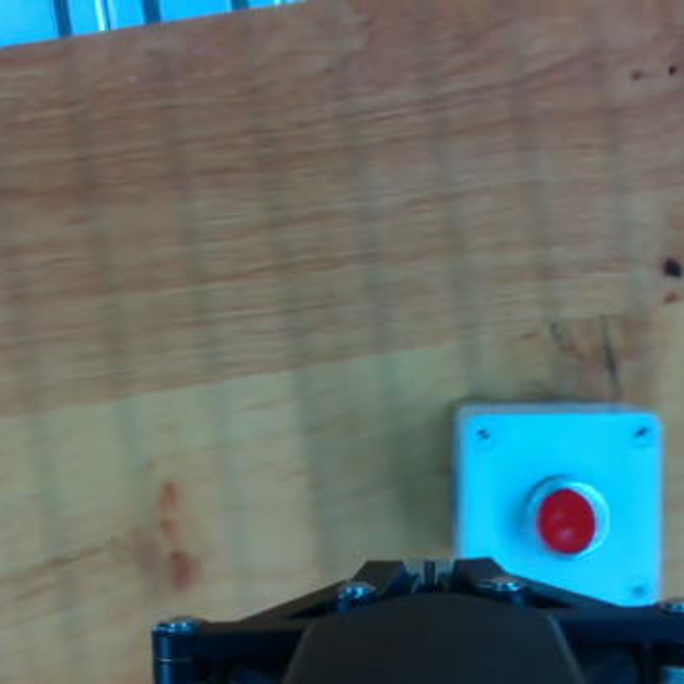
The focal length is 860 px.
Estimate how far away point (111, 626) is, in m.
0.399
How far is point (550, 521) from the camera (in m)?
0.311
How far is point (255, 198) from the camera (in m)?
0.397
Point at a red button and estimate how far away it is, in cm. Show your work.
Pixel: (567, 515)
Edge pixels: (543, 499), (590, 546)
Apparent size = sqrt((590 - 543)^2 + (546 - 499)^2) = 66 px
Physical size: about 2.4 cm
Distance = focal length * physical size / apparent size = 860 * 2.4 / 66 = 31.3 cm
